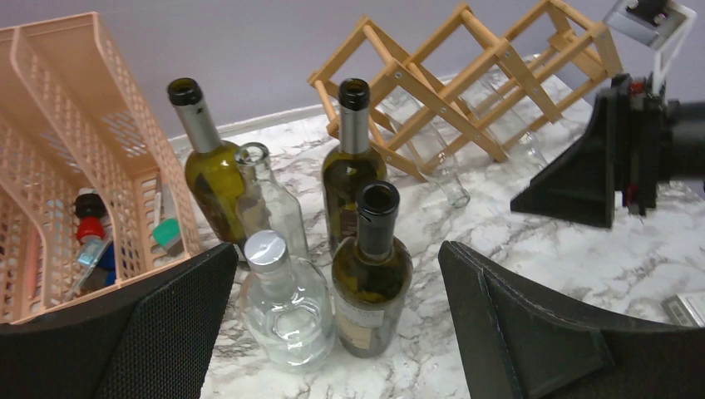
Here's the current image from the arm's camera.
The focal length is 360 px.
Q1. From the camera's point of view, which is nearer: pixel 539,259 or pixel 443,179? Answer in JSON.
A1. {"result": "pixel 539,259"}

Q2. If you measured from the camera, would pixel 194,262 or pixel 357,194 be closer? Answer in JSON.
A2. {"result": "pixel 194,262"}

Q3. How much farther than pixel 527,295 is pixel 614,37 from the camera (inches)? Answer in JSON.
A3. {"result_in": 24.7}

Q4. How far is pixel 357,194 away from pixel 614,37 (inches)? Answer in JSON.
A4. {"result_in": 30.5}

Q5. In this picture, how far from the camera is pixel 538,293 (inches)? Answer in JSON.
A5. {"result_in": 3.5}

Q6. I'd like to know the distance between pixel 443,179 and pixel 538,293. Give it in inches. Answer in JSON.
A6. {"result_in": 21.9}

